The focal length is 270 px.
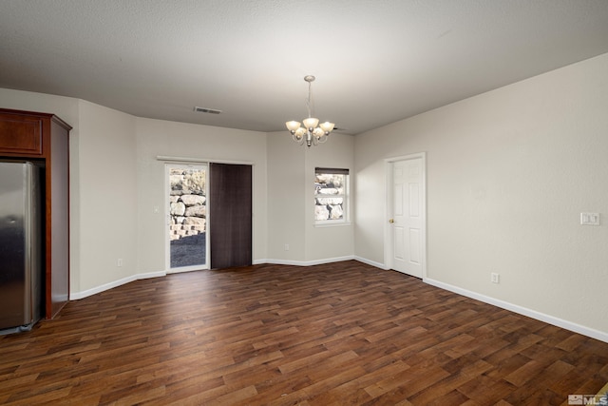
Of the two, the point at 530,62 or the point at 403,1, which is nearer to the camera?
the point at 403,1

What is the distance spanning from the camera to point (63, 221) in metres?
3.35

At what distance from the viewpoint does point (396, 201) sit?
4.98 metres

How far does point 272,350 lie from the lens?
2.38 metres

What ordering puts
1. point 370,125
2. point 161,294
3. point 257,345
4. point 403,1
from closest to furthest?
point 403,1 < point 257,345 < point 161,294 < point 370,125

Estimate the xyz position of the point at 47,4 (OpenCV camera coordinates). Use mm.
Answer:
(-1769, -1372, 1839)

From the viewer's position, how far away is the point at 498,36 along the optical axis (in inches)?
87.0

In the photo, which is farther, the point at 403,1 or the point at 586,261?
the point at 586,261

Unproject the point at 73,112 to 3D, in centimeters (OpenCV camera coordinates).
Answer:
(-309, -121, 357)

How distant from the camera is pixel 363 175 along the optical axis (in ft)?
18.3

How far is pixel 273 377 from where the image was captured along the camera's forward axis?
6.61ft

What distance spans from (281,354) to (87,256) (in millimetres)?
3181

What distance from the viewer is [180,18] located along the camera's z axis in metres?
1.98

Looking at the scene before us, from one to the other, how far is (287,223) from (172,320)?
2.83 metres

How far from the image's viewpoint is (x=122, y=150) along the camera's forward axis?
13.7 ft

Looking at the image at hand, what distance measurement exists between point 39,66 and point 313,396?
13.0 feet

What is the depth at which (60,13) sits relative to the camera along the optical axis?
1.93 metres

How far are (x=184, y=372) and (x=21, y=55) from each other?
3243mm

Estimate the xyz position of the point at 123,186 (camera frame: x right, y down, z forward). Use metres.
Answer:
(-2.86, -0.26, 4.21)

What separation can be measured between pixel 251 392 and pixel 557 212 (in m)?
3.43

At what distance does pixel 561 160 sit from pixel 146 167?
5.64m

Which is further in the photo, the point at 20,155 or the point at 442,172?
the point at 442,172

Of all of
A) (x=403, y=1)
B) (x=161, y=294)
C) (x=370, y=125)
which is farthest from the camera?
(x=370, y=125)
